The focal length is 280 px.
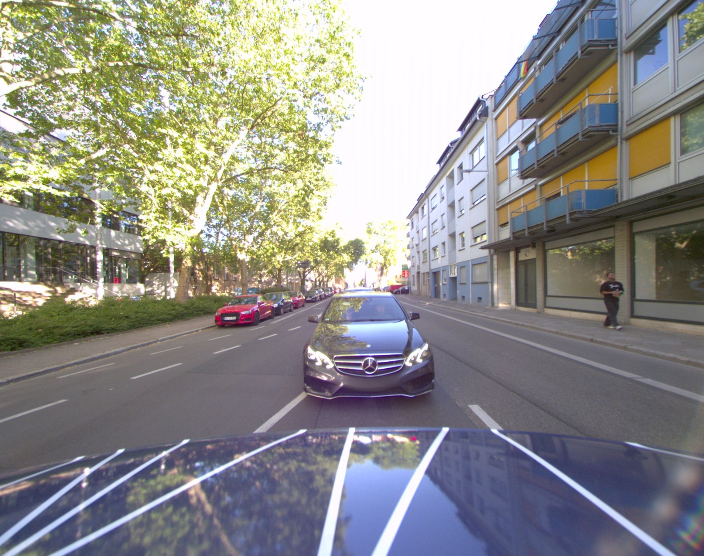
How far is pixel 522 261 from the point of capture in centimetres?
1455

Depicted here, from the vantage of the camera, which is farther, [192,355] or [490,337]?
[490,337]

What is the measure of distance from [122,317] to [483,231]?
66.5 ft

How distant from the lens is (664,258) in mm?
12681

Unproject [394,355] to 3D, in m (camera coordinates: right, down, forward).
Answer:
(0.54, 0.99, 3.46)

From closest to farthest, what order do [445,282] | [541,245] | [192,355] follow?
[192,355] < [541,245] < [445,282]

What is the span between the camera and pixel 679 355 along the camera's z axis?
592cm

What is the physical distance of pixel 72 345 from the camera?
8.35 meters

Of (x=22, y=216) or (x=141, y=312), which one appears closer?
(x=141, y=312)

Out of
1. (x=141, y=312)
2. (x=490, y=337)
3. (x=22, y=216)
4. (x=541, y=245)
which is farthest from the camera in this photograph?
(x=22, y=216)

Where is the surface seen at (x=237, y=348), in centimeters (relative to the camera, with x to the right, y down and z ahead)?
(-339, 212, 815)

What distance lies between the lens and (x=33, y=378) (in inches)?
224

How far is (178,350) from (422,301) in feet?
74.0

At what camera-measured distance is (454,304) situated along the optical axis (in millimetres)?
21993

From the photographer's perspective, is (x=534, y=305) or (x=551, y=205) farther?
(x=534, y=305)

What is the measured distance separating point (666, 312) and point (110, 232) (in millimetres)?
34773

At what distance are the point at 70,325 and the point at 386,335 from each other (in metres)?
10.6

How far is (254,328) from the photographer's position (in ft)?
40.5

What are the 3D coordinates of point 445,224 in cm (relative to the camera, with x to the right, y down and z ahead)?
(921, -521, 2750)

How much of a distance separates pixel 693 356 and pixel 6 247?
3119 cm

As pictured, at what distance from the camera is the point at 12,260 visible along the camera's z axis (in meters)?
18.5

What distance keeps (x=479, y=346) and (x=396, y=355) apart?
5.28 metres

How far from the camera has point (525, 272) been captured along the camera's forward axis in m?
14.2
